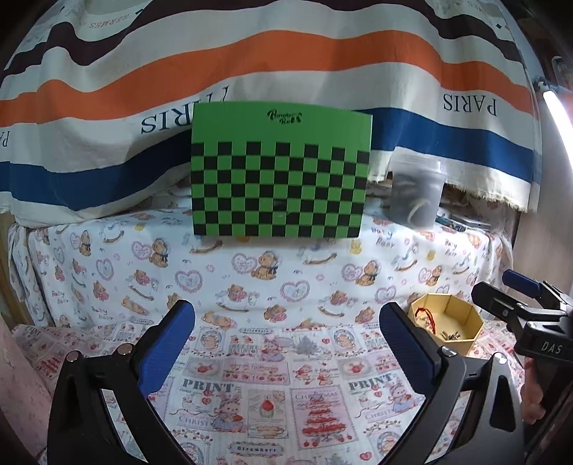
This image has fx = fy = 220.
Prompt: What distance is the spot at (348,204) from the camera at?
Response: Looks like 21.4 centimeters.

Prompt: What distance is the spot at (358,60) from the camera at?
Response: Looks like 24.1 centimeters.

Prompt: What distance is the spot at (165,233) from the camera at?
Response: Looks like 22.9 centimeters.

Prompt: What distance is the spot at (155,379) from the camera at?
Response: Looks like 6.1 centimeters.

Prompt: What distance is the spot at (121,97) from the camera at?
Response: Looks like 17.7 centimeters.

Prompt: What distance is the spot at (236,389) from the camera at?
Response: Looks like 18.0 centimeters.

